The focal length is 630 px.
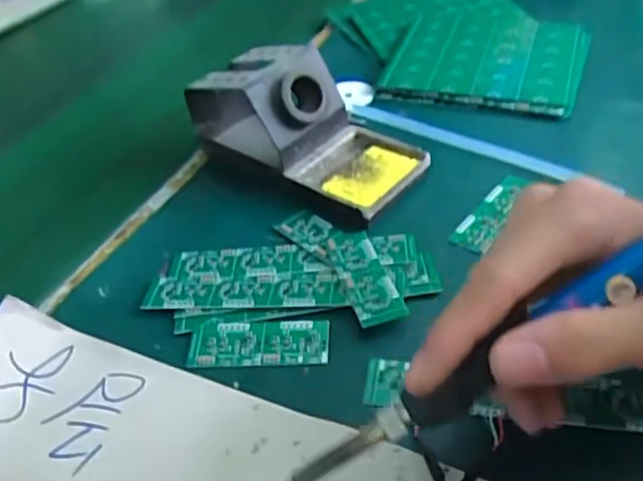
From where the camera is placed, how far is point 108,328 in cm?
34.7

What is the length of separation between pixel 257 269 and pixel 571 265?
0.196m

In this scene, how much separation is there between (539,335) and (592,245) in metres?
0.038

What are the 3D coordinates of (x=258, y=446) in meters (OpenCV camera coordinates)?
(-0.028, 0.093, 0.288)

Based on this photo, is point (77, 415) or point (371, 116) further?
point (371, 116)

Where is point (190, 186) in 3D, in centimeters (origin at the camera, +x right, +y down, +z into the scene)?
(-9.3, -3.9, 44.7)

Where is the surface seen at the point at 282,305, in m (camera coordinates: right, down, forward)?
(-0.021, 0.035, 0.344)

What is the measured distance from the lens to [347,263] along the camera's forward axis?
357 millimetres

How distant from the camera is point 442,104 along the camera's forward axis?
0.483 m

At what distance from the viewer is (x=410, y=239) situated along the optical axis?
0.373 metres

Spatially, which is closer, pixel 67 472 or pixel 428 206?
pixel 67 472

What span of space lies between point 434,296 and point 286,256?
0.298 ft

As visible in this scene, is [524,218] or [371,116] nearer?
[524,218]

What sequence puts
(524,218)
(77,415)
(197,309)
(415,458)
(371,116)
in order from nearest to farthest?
(524,218) → (415,458) → (77,415) → (197,309) → (371,116)

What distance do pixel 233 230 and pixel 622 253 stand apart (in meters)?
0.245

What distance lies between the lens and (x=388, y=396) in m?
0.299

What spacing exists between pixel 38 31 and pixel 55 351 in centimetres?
79.9

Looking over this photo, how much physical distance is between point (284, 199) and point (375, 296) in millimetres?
106

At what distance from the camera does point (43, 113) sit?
1.051 meters

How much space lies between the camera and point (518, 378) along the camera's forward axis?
20.7 centimetres

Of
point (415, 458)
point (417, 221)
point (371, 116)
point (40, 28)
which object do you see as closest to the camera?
point (415, 458)

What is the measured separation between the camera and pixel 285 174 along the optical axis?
0.410 metres

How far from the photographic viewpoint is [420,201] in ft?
1.300
